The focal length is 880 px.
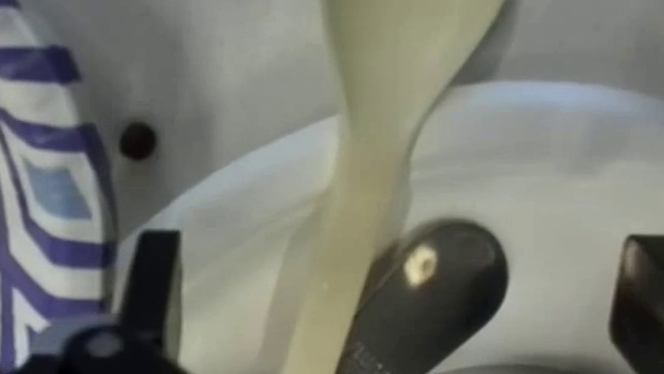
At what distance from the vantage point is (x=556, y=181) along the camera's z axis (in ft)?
0.636

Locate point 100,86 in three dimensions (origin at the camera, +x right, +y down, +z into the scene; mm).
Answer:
(-46, -20, 171)

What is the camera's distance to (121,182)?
0.179m

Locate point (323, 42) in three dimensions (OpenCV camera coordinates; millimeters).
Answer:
(-2, -29, 181)

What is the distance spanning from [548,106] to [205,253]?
0.078 m

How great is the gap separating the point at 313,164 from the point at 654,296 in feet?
0.218

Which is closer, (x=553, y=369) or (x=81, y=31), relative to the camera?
(x=81, y=31)

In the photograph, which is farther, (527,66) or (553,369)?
(553,369)

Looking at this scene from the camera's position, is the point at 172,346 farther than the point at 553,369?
No

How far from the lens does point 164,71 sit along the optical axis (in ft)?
0.572

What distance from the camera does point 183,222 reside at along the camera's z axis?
177 mm

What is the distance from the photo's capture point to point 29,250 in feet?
0.494

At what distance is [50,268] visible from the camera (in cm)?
14.6

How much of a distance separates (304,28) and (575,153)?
0.062m

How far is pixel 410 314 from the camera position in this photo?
0.204 m

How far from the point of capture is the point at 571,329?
0.720 ft

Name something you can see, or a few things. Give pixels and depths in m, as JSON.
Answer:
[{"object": "plate", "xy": [610, 168], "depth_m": 0.195}]

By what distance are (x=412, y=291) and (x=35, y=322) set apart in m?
0.086
